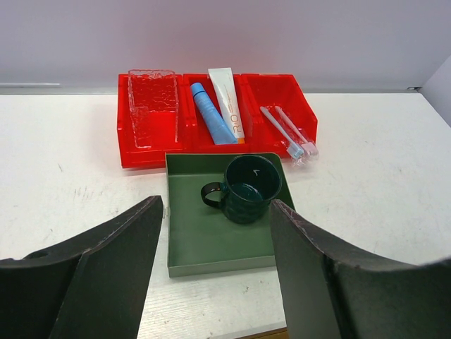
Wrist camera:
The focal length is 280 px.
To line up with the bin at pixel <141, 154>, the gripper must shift left.
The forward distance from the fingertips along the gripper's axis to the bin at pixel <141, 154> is 24 cm.
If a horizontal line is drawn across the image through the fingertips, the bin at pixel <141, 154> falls above it.
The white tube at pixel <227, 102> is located 42 cm from the end effector's fingertips.
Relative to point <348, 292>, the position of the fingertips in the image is higher.
